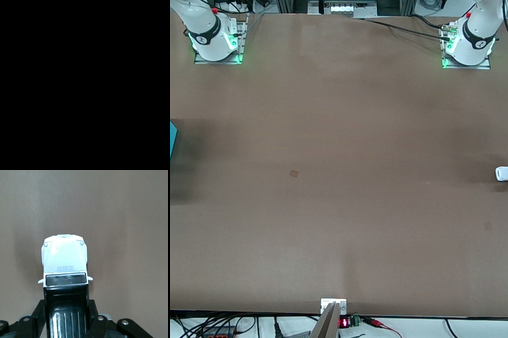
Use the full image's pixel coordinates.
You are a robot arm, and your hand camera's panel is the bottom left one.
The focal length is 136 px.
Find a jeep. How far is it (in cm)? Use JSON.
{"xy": [64, 257], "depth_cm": 14.6}
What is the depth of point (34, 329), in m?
0.115
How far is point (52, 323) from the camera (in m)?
0.132
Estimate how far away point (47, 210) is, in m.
0.171
